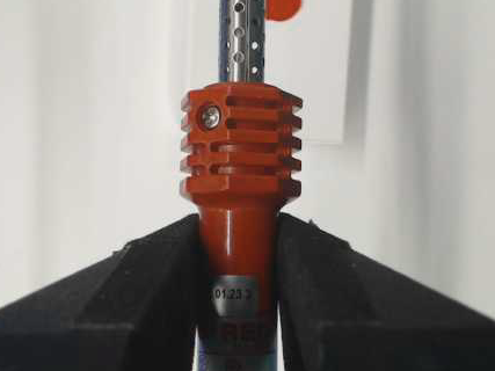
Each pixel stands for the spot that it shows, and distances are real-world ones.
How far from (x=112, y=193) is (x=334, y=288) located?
178 millimetres

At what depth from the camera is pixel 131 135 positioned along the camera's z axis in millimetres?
268

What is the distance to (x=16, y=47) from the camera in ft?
0.851

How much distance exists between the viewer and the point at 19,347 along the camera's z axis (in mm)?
76

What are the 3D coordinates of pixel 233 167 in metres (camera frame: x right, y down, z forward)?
(-0.003, -0.003, 0.147)

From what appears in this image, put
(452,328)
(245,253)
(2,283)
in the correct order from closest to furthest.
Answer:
1. (452,328)
2. (245,253)
3. (2,283)

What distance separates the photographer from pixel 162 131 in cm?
27.0

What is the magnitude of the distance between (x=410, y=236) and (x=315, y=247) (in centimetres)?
17.4

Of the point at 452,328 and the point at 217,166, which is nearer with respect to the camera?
the point at 452,328

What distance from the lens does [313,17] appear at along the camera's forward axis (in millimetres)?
266

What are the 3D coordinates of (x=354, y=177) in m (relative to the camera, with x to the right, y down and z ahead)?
(0.040, -0.003, 0.284)

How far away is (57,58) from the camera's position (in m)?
0.262

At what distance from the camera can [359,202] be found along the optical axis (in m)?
0.284

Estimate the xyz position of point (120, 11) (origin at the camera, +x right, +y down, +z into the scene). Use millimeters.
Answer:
(-45, -61, 265)

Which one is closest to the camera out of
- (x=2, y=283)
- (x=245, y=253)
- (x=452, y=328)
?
(x=452, y=328)

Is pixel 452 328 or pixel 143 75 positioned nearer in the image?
pixel 452 328

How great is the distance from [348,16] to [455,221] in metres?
0.089

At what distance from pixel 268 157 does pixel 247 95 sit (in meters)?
0.013

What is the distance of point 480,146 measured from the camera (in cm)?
29.3

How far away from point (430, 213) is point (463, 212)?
0.044 feet

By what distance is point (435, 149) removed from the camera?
0.289 metres

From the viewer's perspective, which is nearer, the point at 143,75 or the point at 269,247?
the point at 269,247

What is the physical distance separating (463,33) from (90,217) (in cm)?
15.5
